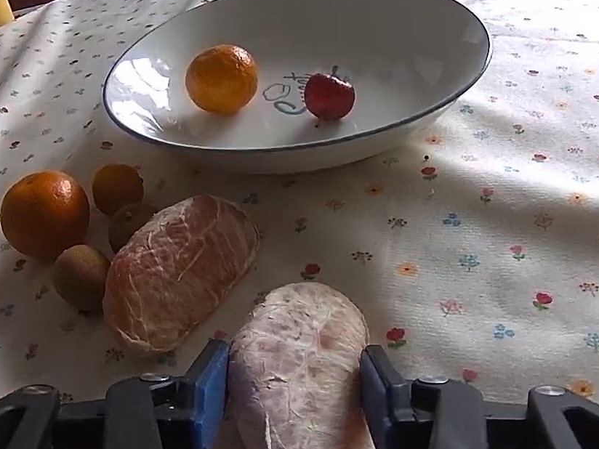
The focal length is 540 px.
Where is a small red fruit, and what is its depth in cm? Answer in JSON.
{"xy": [328, 97], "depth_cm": 26.2}
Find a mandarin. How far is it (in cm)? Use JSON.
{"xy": [46, 205], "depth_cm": 21.6}
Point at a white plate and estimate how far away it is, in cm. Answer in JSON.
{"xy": [410, 48], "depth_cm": 30.3}
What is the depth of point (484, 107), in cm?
27.4
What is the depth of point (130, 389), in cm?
8.8
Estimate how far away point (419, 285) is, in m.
0.196
